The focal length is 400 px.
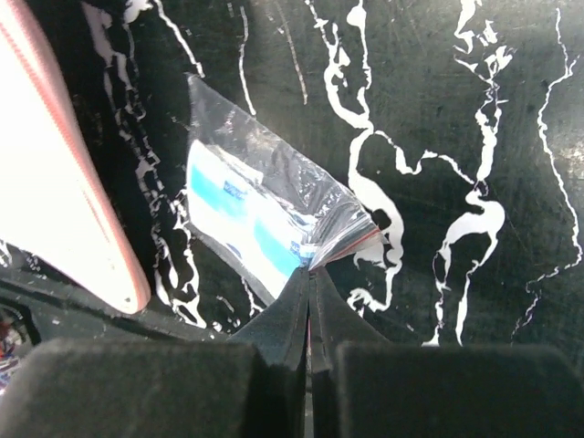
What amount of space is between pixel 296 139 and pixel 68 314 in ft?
0.98

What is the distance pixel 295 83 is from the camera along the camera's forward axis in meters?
0.17

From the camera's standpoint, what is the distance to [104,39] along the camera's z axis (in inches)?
8.33

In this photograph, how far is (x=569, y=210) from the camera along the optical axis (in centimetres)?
13.6

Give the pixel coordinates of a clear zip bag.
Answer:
(247,205)

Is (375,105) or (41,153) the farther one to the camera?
(41,153)

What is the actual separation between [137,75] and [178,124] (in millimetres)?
33

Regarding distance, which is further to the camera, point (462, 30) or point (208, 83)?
point (208, 83)

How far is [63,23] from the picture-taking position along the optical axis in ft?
0.73

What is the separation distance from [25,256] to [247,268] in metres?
0.25

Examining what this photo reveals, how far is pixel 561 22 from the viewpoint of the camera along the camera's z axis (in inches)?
4.65

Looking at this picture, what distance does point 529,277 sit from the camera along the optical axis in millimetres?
152

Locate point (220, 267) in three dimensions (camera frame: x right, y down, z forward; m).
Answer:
(-0.042, 0.029, 0.236)

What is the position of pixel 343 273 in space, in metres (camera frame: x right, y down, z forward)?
(0.026, 0.027, 0.194)

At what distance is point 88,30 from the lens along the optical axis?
0.21 m

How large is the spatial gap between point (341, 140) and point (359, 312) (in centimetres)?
8.8

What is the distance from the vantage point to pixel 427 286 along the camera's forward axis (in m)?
0.17

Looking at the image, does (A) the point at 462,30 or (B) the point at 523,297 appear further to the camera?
(B) the point at 523,297
